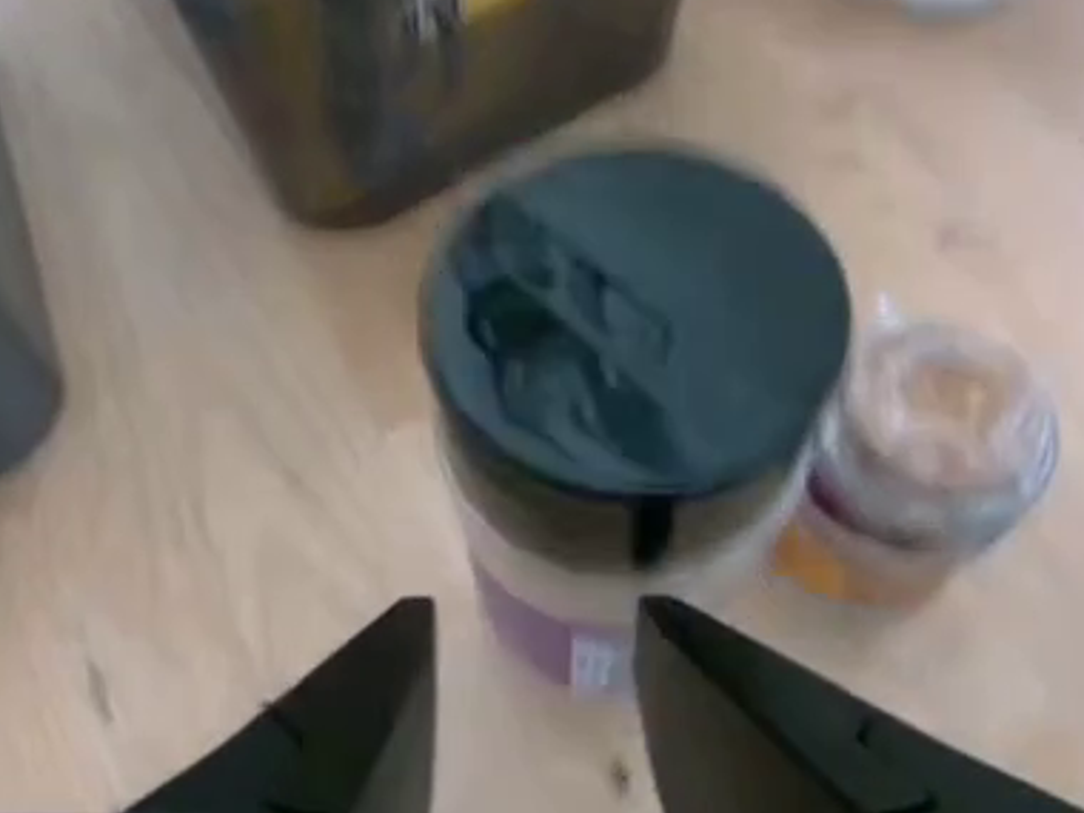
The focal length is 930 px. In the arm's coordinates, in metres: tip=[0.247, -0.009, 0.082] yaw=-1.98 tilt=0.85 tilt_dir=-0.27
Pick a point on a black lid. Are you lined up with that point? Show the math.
Black lid: pixel (640, 300)
Where the gripper would land, going straight down: (565, 760)
Error right in the picture ≈ 0.014 m
Error up in the picture ≈ 0.027 m
Picture right, in the arm's axes = (cos(yaw), sin(yaw)) = (cos(-1.98), sin(-1.98)) = (-0.398, -0.917)
Picture up, in the arm's axes = (-sin(yaw), cos(yaw)) = (0.917, -0.398)
Move = error right * picture right + error up * picture up = 0.014 * (-0.398, -0.917) + 0.027 * (0.917, -0.398) = (0.019, -0.024) m
Target = tip + move = (0.247, -0.009) + (0.019, -0.024) = (0.266, -0.033) m
Length of the move = sqrt(0.019^2 + (-0.024)^2) = 0.031 m
Lined up (within 0.02 m)? 0.031 >= 0.02, so no
